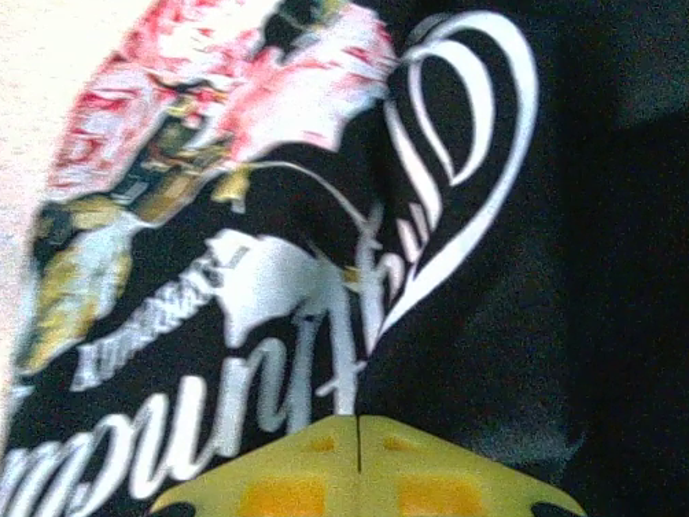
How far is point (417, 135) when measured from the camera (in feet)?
0.357

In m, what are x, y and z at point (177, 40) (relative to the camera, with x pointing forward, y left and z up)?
(0.171, 0.054, 0.070)

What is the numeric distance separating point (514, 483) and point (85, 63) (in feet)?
1.211

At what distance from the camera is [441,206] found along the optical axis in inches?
4.02

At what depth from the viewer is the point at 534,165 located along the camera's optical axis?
0.094m

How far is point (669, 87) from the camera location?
0.456ft

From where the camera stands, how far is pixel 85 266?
13.8cm

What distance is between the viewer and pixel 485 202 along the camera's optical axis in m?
0.095

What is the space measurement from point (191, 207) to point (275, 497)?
74 millimetres

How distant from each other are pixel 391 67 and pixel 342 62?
1.4 centimetres

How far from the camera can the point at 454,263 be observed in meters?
0.094

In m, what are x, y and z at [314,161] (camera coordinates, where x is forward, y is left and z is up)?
(0.117, 0.006, 0.021)

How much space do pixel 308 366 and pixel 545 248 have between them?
0.163 feet

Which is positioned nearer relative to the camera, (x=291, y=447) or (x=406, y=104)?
(x=291, y=447)

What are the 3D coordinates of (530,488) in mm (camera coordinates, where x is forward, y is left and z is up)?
(66, -23, -28)

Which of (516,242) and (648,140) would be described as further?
(648,140)

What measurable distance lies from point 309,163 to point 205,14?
85mm

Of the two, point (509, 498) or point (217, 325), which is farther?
point (217, 325)

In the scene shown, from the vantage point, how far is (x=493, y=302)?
0.097 metres

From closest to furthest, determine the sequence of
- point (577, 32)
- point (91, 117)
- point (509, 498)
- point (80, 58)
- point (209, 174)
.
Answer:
point (509, 498) → point (209, 174) → point (577, 32) → point (91, 117) → point (80, 58)

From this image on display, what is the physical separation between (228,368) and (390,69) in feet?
0.247

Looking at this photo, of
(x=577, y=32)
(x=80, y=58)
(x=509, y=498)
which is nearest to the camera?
(x=509, y=498)

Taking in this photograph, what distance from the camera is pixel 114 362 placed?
4.50 inches
